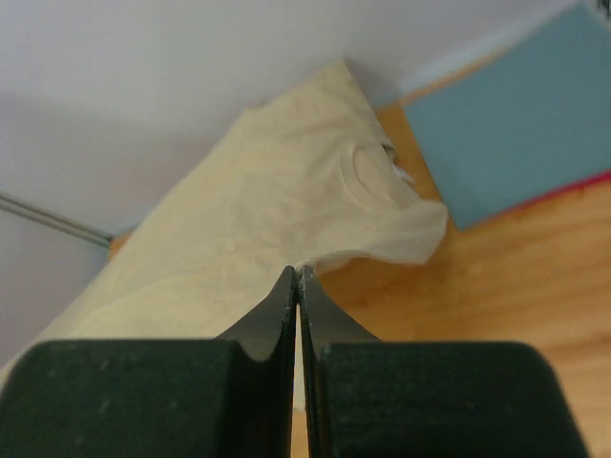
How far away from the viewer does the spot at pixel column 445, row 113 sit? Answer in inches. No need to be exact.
21 inches

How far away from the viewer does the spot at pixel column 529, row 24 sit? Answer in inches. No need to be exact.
22 inches

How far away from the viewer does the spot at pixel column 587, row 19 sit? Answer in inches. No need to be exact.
19 inches

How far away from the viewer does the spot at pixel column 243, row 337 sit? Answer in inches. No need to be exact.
3 inches

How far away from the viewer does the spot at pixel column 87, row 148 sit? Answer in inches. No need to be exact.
29 inches

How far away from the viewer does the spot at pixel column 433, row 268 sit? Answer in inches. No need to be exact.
20 inches

